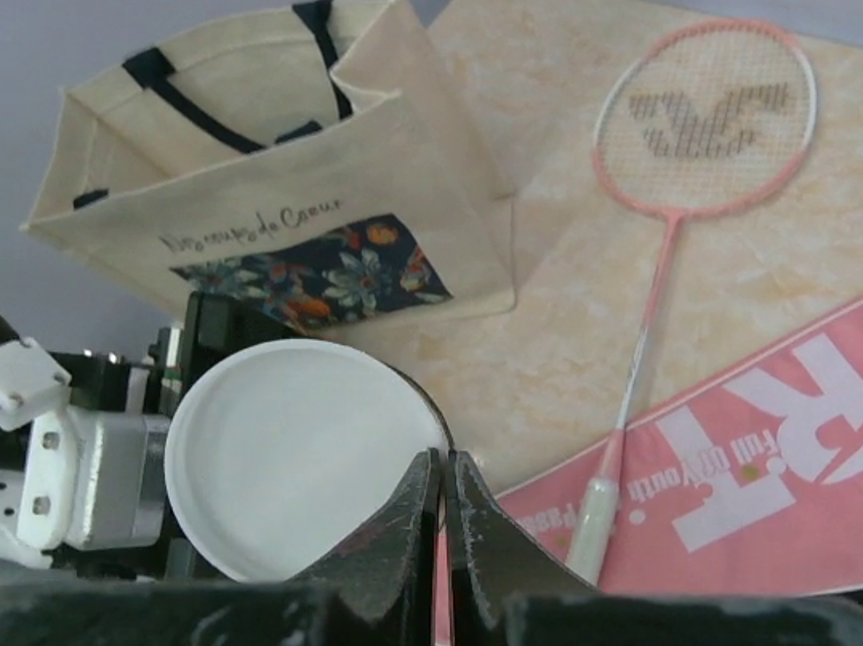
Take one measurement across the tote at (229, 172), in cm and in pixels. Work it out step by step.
True size ≈ 37.6 cm
Edges: (40, 189), (488, 150)
Size in pixels = sqrt((488 - 40)^2 + (189 - 150)^2) = 450 px
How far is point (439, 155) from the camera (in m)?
0.437
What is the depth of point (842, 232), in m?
0.509
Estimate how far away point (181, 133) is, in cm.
57.6
